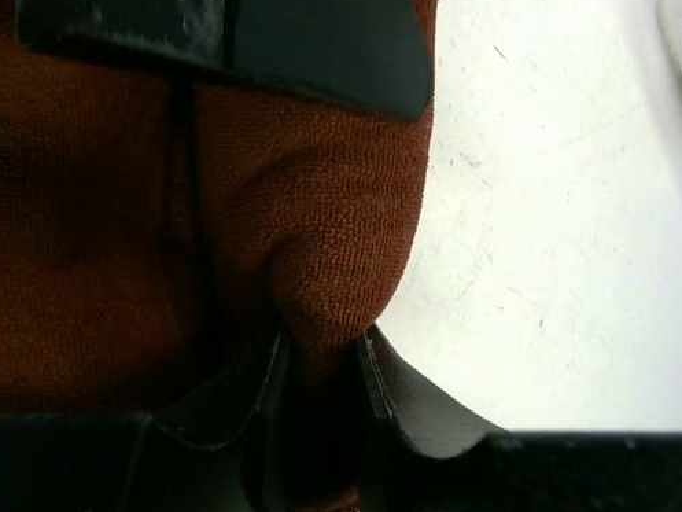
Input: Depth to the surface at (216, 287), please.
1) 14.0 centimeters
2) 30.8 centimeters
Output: 1) 14.0 centimeters
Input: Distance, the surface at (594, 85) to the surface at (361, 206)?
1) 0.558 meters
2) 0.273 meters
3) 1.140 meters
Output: 2) 0.273 meters
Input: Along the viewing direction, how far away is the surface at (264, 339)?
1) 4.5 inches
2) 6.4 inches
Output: 1) 4.5 inches
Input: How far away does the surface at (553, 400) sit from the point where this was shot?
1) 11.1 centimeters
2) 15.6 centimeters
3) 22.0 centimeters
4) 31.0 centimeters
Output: 4) 31.0 centimeters
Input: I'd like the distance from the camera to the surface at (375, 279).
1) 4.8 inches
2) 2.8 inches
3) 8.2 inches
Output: 1) 4.8 inches
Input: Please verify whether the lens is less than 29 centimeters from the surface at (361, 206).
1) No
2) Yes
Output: 2) Yes
